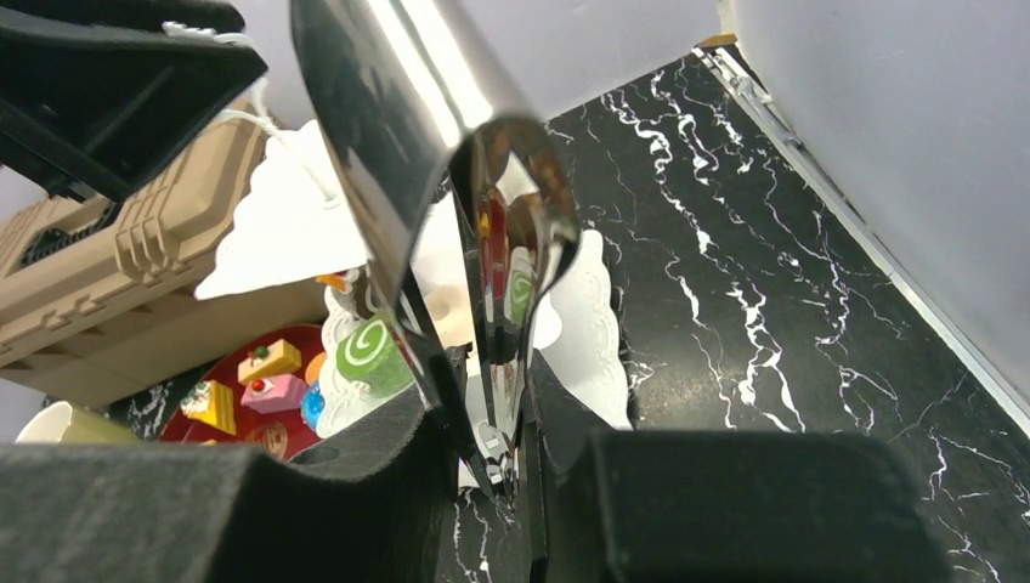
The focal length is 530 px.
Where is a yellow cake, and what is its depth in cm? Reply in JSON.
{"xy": [270, 361], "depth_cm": 60.4}
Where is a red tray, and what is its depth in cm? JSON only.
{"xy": [277, 430], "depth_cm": 58.5}
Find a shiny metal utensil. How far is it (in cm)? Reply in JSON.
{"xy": [423, 109], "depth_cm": 6.4}
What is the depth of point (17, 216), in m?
0.679
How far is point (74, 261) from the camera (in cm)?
53.8
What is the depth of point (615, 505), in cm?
3.5
